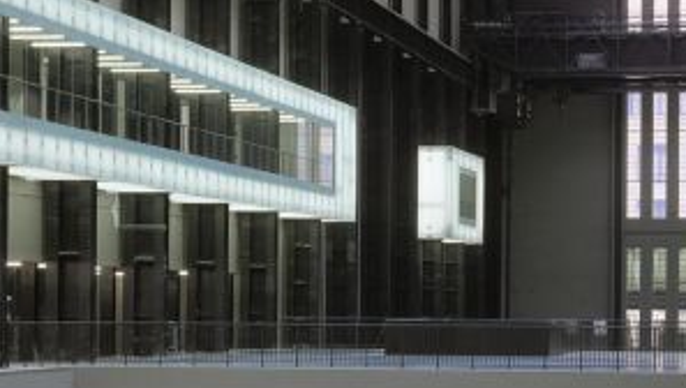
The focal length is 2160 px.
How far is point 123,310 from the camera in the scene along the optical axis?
62.3 m

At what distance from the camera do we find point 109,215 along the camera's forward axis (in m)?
62.4

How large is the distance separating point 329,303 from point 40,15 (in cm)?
3342

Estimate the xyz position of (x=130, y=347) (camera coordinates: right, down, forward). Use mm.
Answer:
(-5376, 3884, 54720)

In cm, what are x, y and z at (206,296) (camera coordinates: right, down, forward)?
(-416, 313, 6602)

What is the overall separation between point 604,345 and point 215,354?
34.5 feet

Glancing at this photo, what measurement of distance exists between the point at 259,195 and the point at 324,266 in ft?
44.1

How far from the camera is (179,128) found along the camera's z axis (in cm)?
5820

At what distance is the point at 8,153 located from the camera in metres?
47.1

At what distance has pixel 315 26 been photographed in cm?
7644

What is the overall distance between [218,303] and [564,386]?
744 inches

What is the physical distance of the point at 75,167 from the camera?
51.1 m

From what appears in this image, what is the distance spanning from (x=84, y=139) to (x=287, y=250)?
1004 inches

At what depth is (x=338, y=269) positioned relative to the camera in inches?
3134

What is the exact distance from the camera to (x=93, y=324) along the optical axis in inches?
2041

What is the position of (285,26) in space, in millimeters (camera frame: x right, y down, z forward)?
(-2005, -5814, 74983)

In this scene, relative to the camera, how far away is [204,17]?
66.9 metres

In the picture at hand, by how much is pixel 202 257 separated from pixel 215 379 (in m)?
15.6
